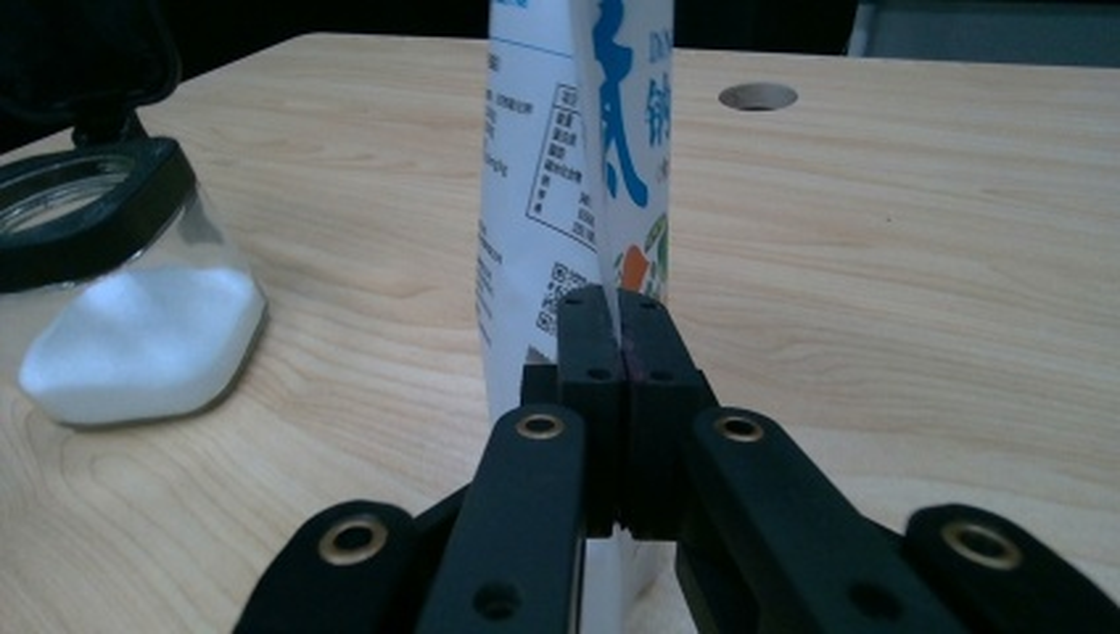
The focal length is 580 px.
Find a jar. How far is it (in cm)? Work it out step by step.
Location: (130, 291)
Edge pixels: (133, 141), (133, 421)
Size in pixels = 421 − 141 = 280 px
True size ≈ 10.2 cm
Distance from the camera = focal length × true size ÷ size in pixels = 580 × 10.2 ÷ 280 = 21.1 cm
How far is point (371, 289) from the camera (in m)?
0.26
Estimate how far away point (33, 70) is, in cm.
20.8
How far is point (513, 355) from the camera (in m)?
0.15
